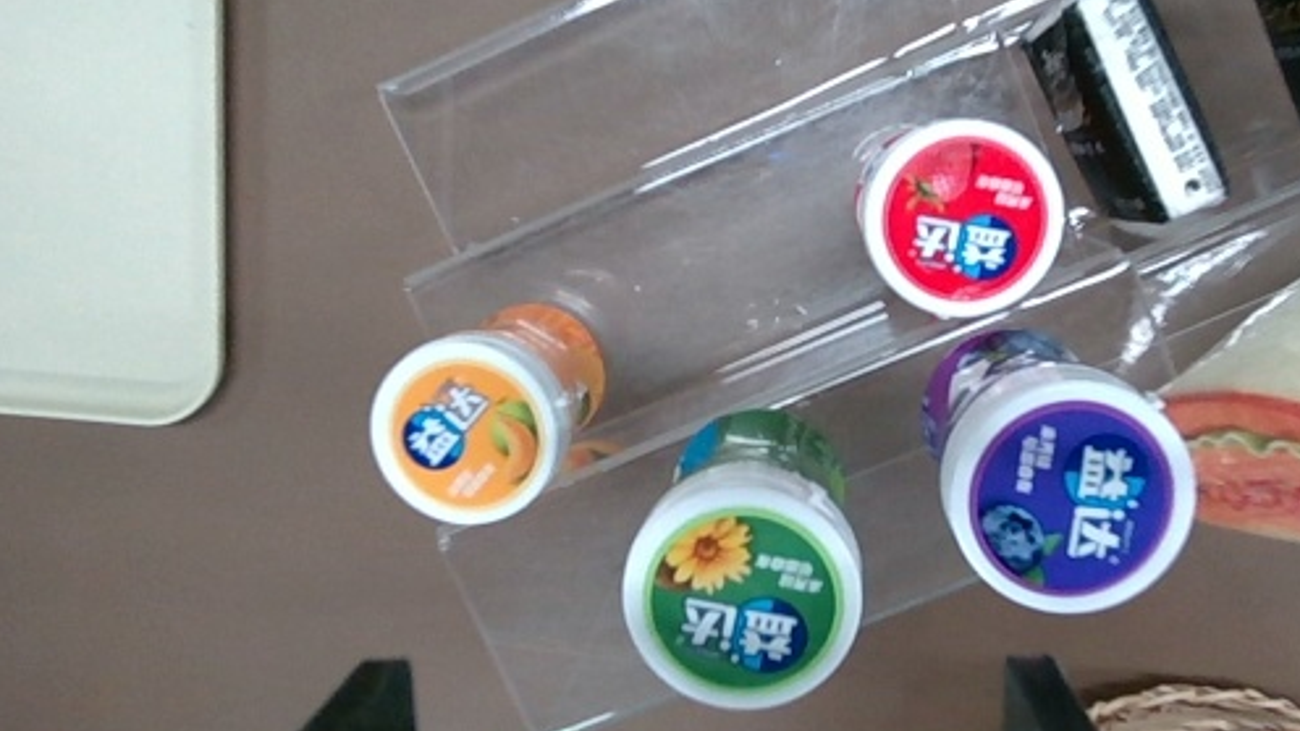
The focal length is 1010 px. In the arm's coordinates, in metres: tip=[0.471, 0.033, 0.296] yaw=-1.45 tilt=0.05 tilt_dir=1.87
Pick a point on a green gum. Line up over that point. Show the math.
Green gum: at (743, 593)
Going straight down, the gripper lands at: (754, 514)
Error right in the image ≈ -0.003 m
Error up in the image ≈ -0.019 m
Image right, in the arm's axes = (cos(yaw), sin(yaw)) = (cos(-1.45), sin(-1.45)) = (0.121, -0.993)
Image up, in the arm's axes = (-sin(yaw), cos(yaw)) = (0.993, 0.121)
Move = error right × image right + error up × image up = -0.003 × (0.121, -0.993) + (-0.019) × (0.993, 0.121) = (-0.019, 0.001) m
Goal = tip + move = (0.471, 0.033) + (-0.019, 0.001) = (0.452, 0.034) m
Distance to move = √((-0.019)² + 0.001²) = 0.019 m
Already lined up (within 0.02 m)? 0.019 < 0.02, so yes
